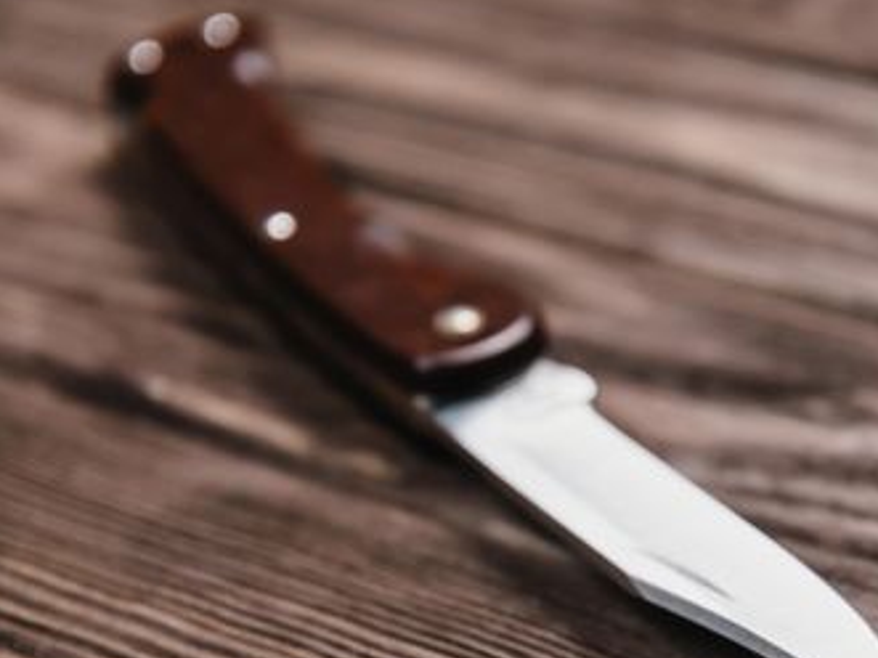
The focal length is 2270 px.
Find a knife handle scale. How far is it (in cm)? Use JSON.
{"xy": [303, 221], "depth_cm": 29.1}
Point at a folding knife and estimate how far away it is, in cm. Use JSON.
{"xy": [465, 364], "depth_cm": 27.1}
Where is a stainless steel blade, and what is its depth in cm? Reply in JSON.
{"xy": [675, 537], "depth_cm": 25.6}
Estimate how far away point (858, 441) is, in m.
0.28
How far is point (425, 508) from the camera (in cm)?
27.6
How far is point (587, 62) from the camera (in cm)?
33.8
